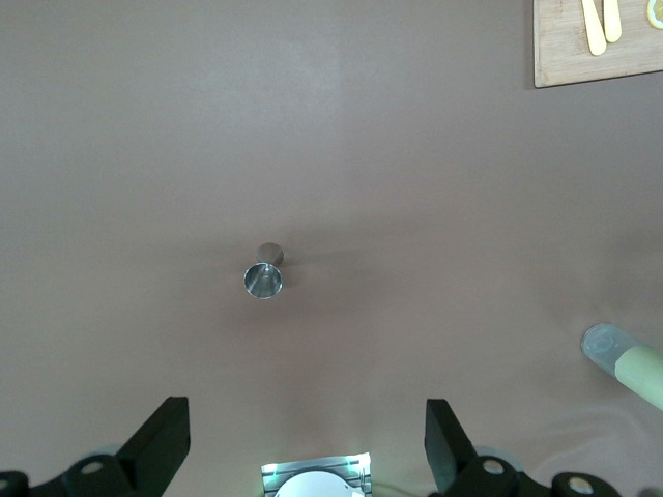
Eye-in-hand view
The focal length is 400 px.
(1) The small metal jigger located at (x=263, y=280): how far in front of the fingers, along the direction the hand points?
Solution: 346 mm
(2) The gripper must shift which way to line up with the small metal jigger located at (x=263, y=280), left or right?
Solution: left
